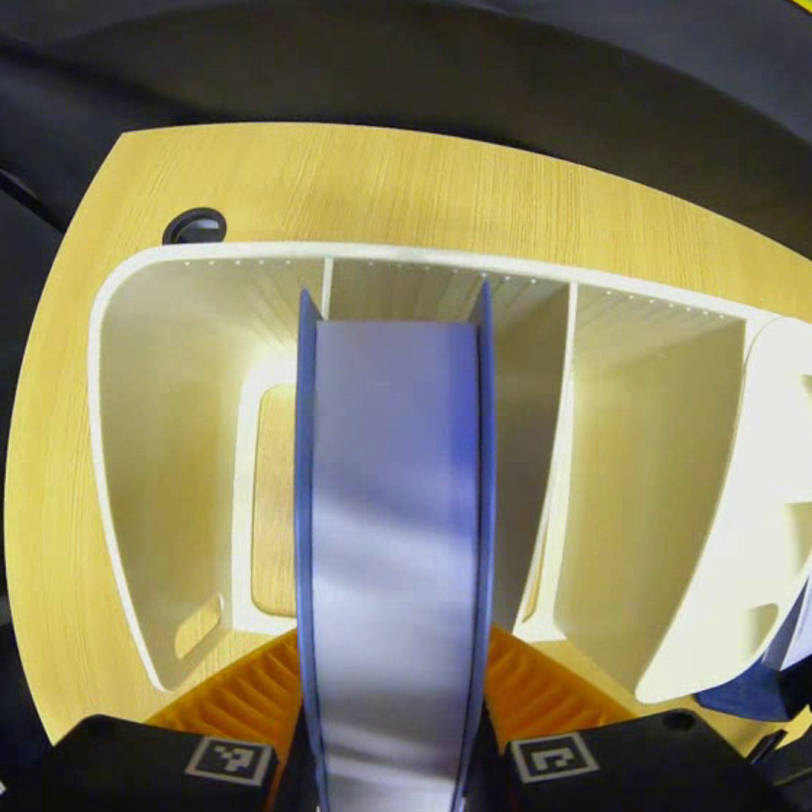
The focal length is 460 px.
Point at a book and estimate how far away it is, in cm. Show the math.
Position in the image: (392, 589)
Edge pixels: (296, 574), (492, 574)
Apparent span = 492 - 296 = 196 px
Actual span ≈ 4.5 cm
Depth = focal length × actual span / apparent span = 460 × 4.5 / 196 = 10.6 cm
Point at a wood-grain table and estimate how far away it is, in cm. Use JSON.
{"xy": [392, 187], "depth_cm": 31.1}
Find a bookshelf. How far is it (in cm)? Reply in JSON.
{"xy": [740, 486], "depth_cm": 14.3}
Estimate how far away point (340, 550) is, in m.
0.10
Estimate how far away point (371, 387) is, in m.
0.10
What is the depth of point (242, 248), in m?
0.12
